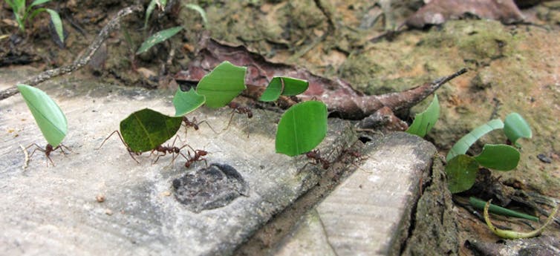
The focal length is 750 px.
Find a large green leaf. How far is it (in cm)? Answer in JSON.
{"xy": [45, 113], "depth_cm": 19.5}
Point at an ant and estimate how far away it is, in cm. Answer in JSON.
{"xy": [48, 150], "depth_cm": 20.4}
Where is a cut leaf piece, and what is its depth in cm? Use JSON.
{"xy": [500, 209], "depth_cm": 22.7}
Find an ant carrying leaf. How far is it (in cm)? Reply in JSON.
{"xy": [145, 130], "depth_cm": 19.9}
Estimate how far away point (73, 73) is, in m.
0.265
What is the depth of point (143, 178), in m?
0.196
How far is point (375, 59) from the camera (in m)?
0.300
